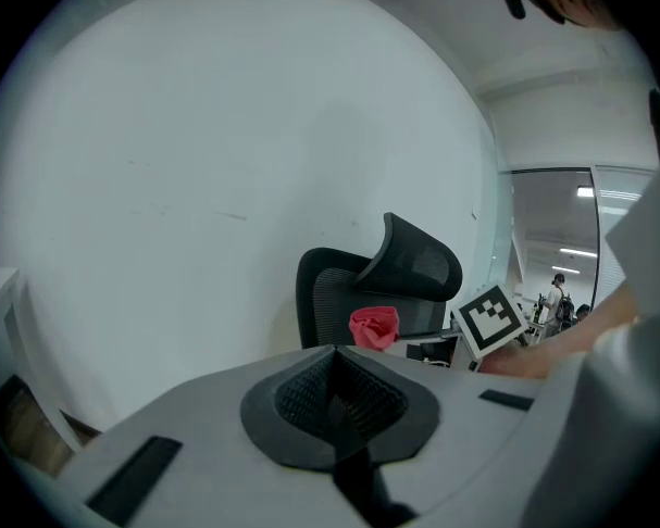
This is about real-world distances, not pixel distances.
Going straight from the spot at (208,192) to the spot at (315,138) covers 27.7 centimetres.
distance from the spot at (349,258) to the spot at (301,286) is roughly 13.0 centimetres
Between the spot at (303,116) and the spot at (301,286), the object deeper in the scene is the spot at (303,116).
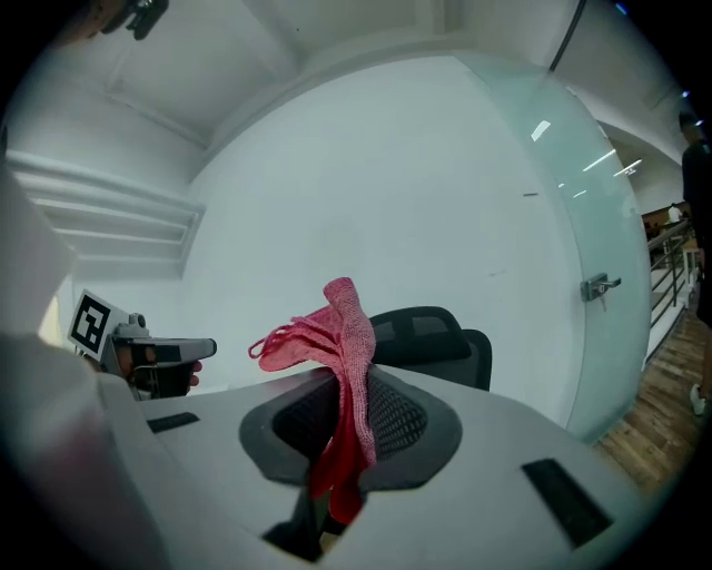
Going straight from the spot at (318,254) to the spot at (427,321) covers 50.4 centimetres.
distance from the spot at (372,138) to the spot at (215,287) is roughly 126.9 centimetres
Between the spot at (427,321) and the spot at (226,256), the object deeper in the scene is the spot at (226,256).
